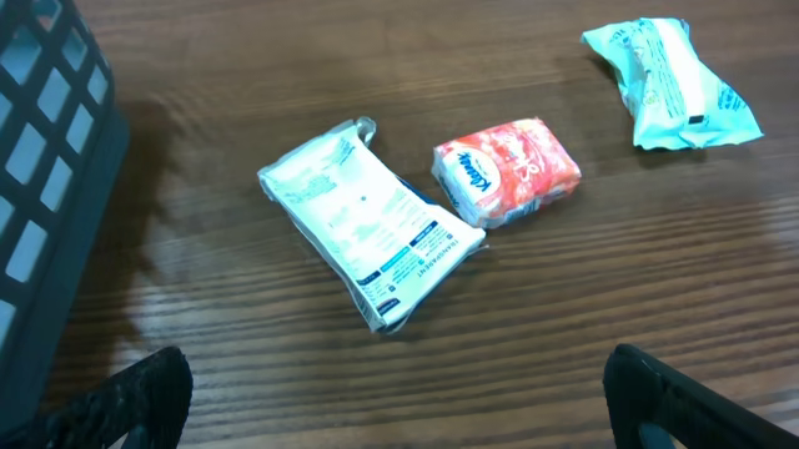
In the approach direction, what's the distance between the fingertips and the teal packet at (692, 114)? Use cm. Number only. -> 18.2
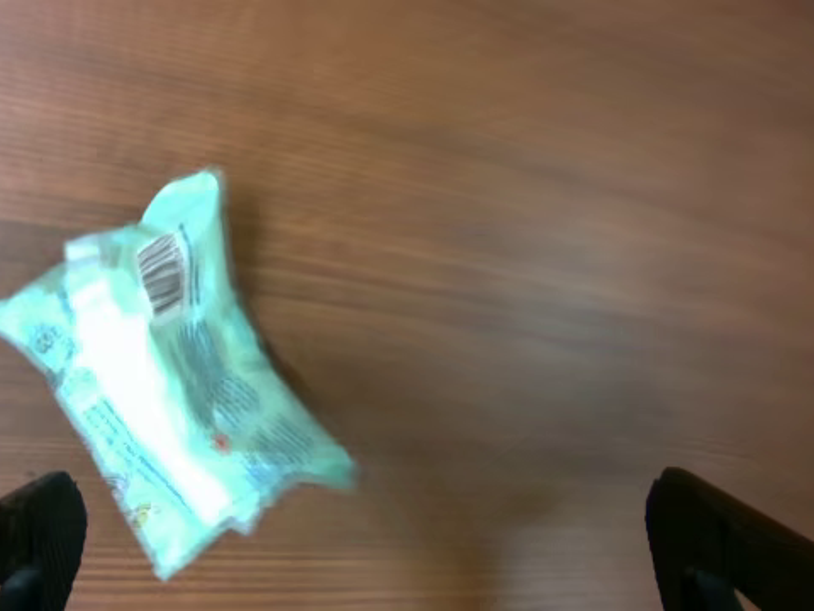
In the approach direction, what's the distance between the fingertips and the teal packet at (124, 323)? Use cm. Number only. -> 6.9
